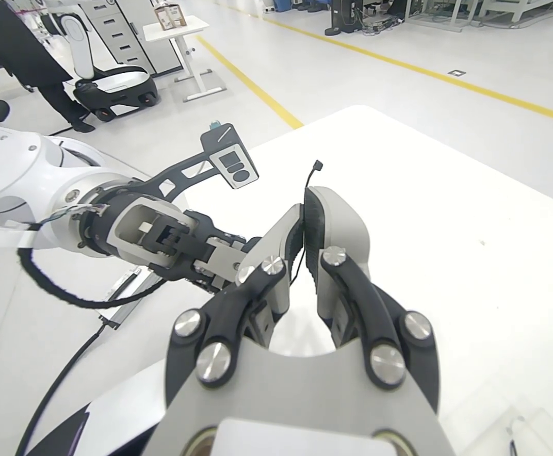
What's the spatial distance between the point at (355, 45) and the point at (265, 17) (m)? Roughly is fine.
2.67 meters
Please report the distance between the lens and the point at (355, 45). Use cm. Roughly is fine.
271 centimeters
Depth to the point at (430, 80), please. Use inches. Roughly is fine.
74 inches
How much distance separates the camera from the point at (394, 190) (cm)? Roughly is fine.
45 centimeters
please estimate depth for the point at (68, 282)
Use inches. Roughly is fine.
56 inches
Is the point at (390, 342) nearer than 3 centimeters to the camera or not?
nope
